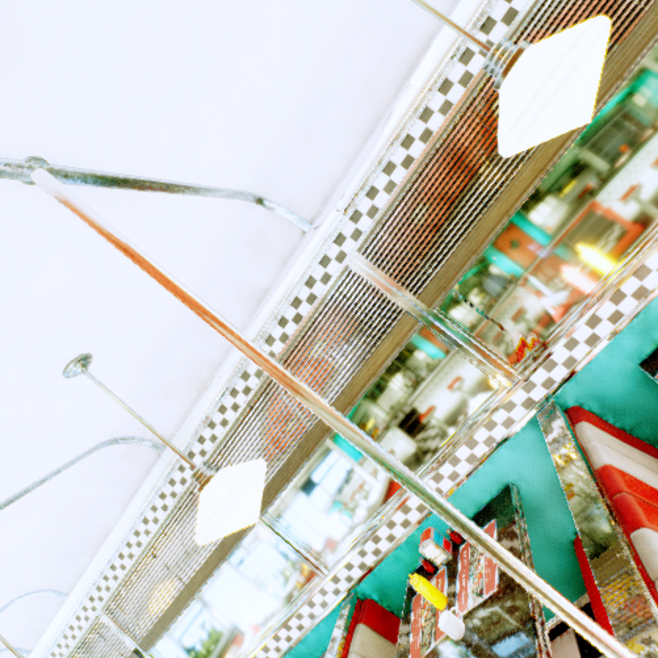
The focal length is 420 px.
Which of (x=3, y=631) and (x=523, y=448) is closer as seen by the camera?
(x=523, y=448)

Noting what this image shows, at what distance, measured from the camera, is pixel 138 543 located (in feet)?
12.1

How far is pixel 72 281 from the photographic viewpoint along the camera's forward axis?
5.30 ft

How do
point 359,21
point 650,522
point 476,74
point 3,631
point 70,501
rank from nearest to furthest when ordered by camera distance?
point 650,522, point 359,21, point 476,74, point 70,501, point 3,631

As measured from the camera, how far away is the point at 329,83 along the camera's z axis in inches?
80.9

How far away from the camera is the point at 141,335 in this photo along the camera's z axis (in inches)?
93.5

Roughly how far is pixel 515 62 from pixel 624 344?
1.71 m

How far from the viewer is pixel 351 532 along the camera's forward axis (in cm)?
306

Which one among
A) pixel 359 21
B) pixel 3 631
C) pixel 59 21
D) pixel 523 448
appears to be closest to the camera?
pixel 59 21

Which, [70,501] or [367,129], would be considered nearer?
[367,129]

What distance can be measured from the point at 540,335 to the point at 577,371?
268 mm

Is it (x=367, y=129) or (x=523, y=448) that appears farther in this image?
(x=523, y=448)

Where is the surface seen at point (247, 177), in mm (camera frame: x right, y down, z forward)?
(-409, -773, 2129)

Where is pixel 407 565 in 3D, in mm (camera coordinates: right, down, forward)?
(550, 1613, 2942)

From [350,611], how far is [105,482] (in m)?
2.03

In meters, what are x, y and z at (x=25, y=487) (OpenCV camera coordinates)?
(-1.69, 0.88, 2.50)

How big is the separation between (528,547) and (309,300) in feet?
5.87

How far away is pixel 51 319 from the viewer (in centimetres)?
167

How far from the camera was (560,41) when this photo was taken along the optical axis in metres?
1.05

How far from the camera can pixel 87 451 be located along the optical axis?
2.87m

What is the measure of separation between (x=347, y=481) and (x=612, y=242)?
2205 mm

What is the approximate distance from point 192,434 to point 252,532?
0.94m

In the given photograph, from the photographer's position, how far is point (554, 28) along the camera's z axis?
6.29 feet
